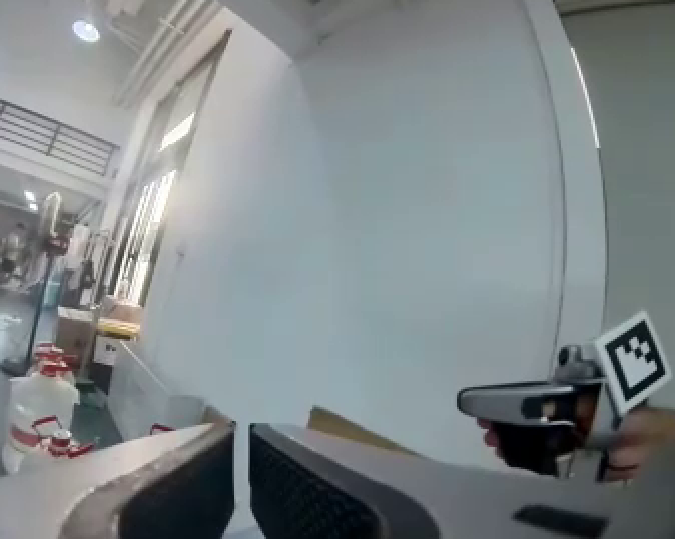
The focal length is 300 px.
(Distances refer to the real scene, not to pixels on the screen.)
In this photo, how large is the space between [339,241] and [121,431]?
1714mm

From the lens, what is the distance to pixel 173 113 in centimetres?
429.2

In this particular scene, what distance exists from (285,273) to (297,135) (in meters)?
0.700

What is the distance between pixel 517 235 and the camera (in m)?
0.785

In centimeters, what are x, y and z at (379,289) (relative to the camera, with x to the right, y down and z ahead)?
(13.1, 6.2, 97.6)

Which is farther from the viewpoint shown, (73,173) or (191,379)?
(73,173)

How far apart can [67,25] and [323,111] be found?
6.096 metres

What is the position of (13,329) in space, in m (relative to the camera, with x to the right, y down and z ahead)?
(-3.460, 0.708, 2.037)

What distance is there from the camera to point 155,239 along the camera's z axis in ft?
9.790

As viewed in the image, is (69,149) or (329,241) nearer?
(329,241)

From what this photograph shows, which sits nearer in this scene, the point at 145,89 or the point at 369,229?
the point at 369,229

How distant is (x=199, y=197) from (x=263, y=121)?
2.326 ft

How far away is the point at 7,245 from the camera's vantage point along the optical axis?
11.182ft

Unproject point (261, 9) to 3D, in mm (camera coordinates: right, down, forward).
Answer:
(-283, -1312, 1218)

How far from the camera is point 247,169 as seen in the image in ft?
5.316

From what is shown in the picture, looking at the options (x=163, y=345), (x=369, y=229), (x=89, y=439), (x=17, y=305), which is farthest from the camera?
(x=17, y=305)

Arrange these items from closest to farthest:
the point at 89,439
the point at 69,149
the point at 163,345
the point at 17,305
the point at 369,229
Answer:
the point at 369,229
the point at 89,439
the point at 163,345
the point at 17,305
the point at 69,149

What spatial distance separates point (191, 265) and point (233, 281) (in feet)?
1.687

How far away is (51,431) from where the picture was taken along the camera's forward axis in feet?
1.950

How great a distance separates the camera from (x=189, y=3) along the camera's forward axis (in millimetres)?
3095

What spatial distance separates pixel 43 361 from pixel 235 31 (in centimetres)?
327.7

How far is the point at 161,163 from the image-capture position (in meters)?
3.571

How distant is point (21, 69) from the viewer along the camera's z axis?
311.8cm
